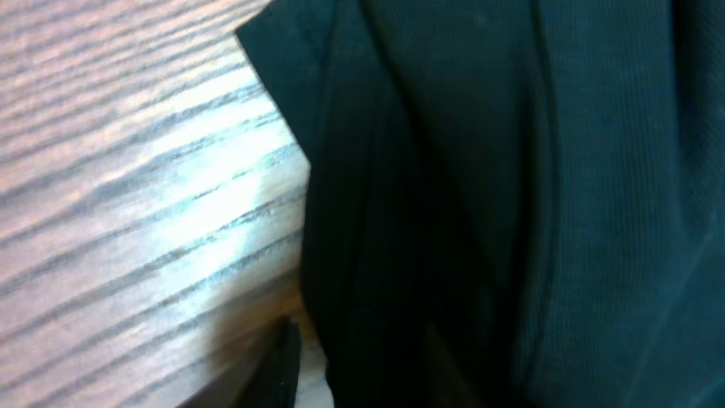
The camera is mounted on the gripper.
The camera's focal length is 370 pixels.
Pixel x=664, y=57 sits 7.4 cm from the camera.
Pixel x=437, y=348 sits 8.2 cm from the camera.
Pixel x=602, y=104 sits 7.5 cm from the camera.
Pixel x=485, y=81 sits 8.0 cm from the camera.
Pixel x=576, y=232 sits 7.4 cm from the camera.
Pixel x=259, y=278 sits 10.1 cm from the camera.
